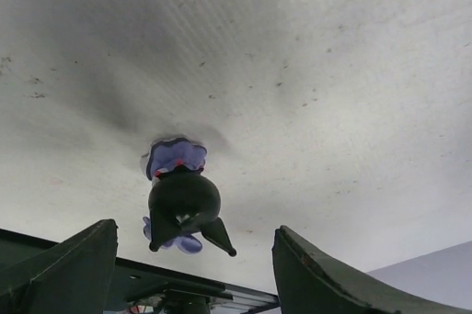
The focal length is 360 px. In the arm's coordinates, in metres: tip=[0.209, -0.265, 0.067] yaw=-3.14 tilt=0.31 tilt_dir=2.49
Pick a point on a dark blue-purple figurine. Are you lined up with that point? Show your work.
Dark blue-purple figurine: pixel (183, 202)
Going straight down, the gripper lands at: (182, 185)
Offset right in the picture ≈ -0.001 m
Offset up in the picture ≈ -0.005 m
Picture right, in the arm's axes = (cos(yaw), sin(yaw)) = (cos(-3.14), sin(-3.14)) = (-1.000, -0.002)
Picture up, in the arm's axes = (-sin(yaw), cos(yaw)) = (0.002, -1.000)
Move = offset right · picture right + offset up · picture up = -0.001 · (-1.000, -0.002) + (-0.005) · (0.002, -1.000) = (0.001, 0.005) m
Target = tip + move = (0.209, -0.265) + (0.001, 0.005) = (0.210, -0.260) m
Distance to move = √(0.001² + 0.005²) = 0.005 m
Lined up (within 0.02 m)? 0.005 < 0.02, so yes
